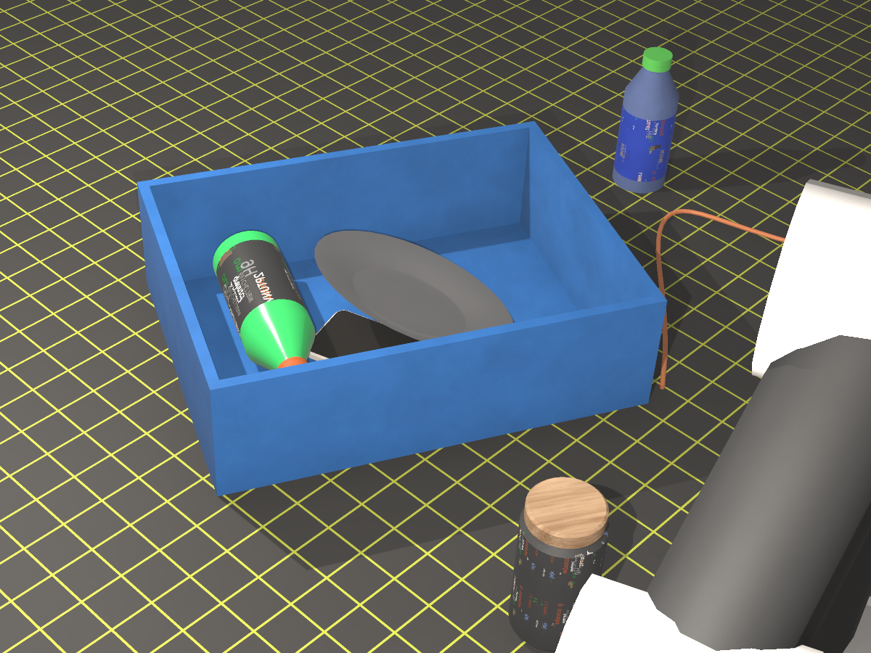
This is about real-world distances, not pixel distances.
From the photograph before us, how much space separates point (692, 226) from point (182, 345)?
58.3cm

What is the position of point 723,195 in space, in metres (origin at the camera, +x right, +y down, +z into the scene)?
(0.313, -0.143, 1.633)

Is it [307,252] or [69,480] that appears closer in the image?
[69,480]

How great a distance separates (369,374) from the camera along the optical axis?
122.6cm

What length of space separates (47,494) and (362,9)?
896 millimetres

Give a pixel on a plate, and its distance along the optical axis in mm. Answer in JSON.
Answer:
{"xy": [407, 286], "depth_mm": 1443}

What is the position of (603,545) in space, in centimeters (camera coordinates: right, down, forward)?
(12.1, 15.8, 108.4)

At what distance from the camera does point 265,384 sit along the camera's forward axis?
1194 mm

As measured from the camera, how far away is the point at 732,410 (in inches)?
53.77

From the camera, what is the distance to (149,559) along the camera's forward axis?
1.198m

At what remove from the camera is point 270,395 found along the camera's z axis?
1.203 m

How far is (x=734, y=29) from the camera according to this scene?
1925 mm

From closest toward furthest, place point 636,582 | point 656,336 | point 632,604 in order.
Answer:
point 632,604 → point 636,582 → point 656,336

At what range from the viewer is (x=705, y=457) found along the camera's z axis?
1317 millimetres

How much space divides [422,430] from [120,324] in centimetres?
32.8

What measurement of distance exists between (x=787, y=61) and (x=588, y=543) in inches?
38.95

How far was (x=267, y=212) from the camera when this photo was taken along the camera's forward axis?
1453 mm

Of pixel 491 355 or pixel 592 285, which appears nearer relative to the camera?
pixel 491 355
